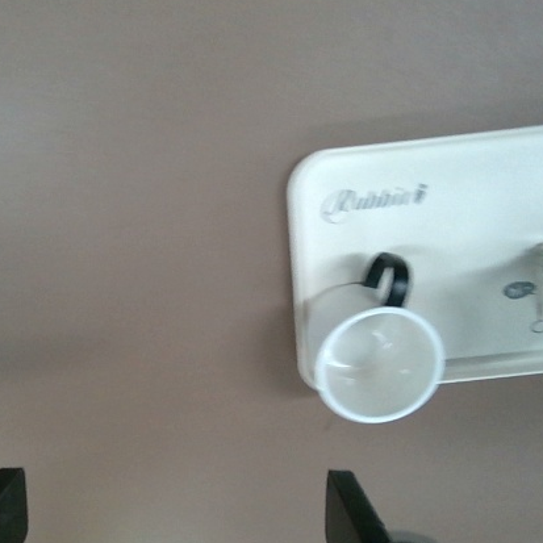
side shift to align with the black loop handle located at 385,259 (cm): 14.9 right
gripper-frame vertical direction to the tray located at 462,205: up
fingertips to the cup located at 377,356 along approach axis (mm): 306
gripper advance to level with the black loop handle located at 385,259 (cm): 24.1
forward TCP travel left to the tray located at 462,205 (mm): 277
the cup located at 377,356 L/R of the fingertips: right
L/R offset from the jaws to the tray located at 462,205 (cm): 22.5 right
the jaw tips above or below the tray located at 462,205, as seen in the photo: below
